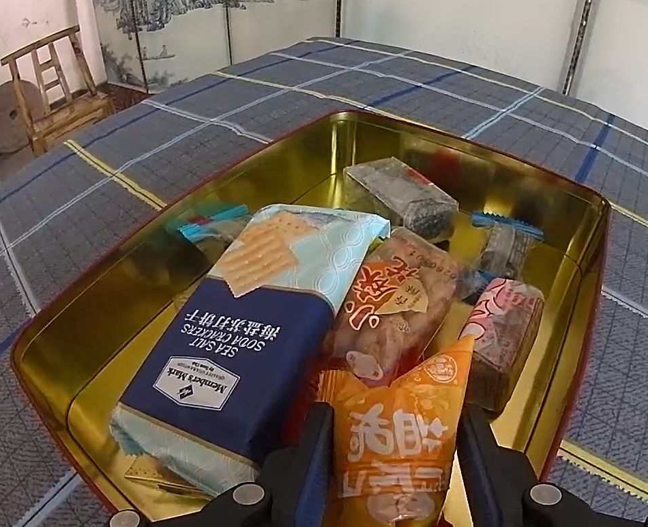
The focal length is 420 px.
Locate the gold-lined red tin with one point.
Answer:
(585,280)

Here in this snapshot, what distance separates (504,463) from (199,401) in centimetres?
8.7

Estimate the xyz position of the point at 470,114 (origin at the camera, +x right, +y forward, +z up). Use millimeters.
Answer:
(142, 387, 154)

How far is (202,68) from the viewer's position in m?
1.298

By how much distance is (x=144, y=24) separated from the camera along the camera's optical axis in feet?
4.275

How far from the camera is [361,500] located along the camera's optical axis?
93 mm

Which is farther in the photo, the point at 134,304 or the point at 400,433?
the point at 134,304

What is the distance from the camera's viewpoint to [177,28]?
1238 mm

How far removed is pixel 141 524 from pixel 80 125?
1940 mm

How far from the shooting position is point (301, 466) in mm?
85

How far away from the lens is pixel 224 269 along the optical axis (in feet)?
0.533

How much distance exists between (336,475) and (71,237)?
25.5 cm

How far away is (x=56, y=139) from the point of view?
1.494 m

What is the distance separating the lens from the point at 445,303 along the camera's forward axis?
0.163 meters

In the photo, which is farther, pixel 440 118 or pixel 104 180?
pixel 440 118

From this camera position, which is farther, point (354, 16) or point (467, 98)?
point (354, 16)

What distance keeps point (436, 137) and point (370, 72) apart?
305 millimetres

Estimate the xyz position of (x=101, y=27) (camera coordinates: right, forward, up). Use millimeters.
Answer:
(-1066, 1516, 1091)
